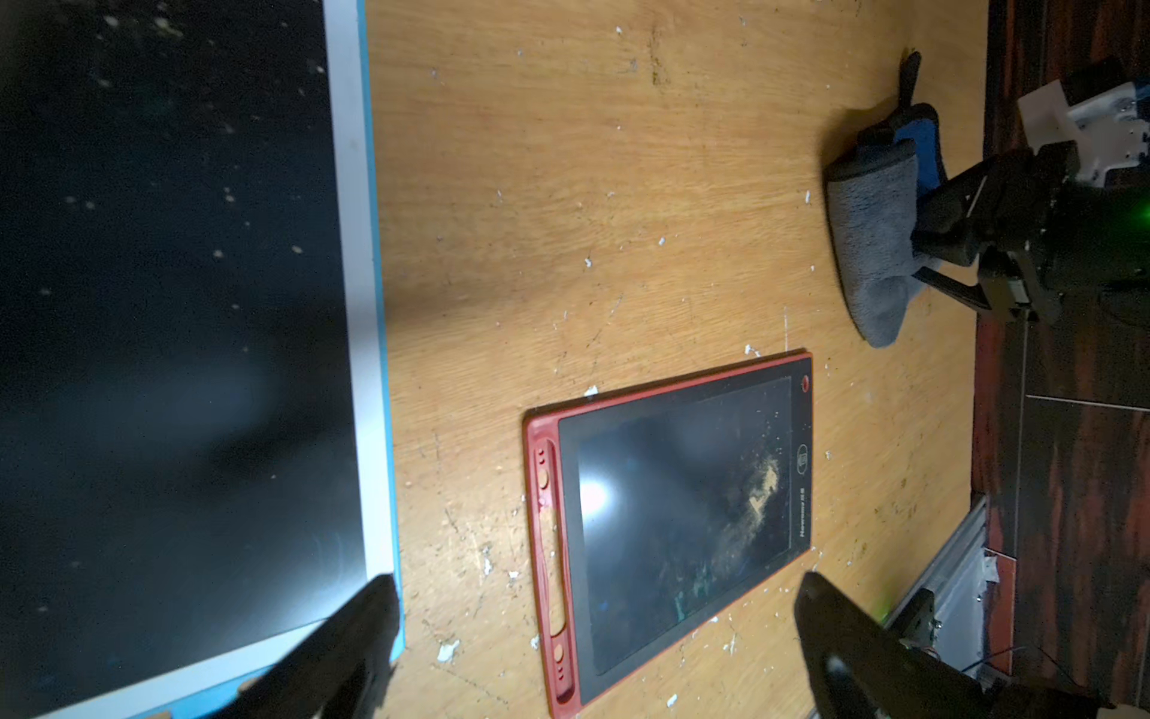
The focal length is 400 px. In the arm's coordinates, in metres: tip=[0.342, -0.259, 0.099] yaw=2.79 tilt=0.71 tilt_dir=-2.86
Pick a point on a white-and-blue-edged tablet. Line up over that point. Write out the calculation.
White-and-blue-edged tablet: pixel (360, 311)
Where the gripper would land: (469, 483)
Offset right in the image ≈ -0.036 m
Offset up in the image ≈ 0.063 m
Image right, in the arm's axes = (cos(yaw), sin(yaw)) = (cos(2.79), sin(2.79)) = (-0.939, 0.344)
Image up, in the arm's axes = (-sin(yaw), cos(yaw)) = (-0.344, -0.939)
Move = offset right · image right + offset up · image up = -0.036 · (-0.939, 0.344) + 0.063 · (-0.344, -0.939) = (0.012, -0.072) m
New position = tip + move = (0.342, -0.259) + (0.012, -0.072) = (0.354, -0.331) m
Distance to move = √(0.012² + (-0.072)²) = 0.073 m
Lined up before the move (within 0.02 m)? 0.073 ≥ 0.02, so no
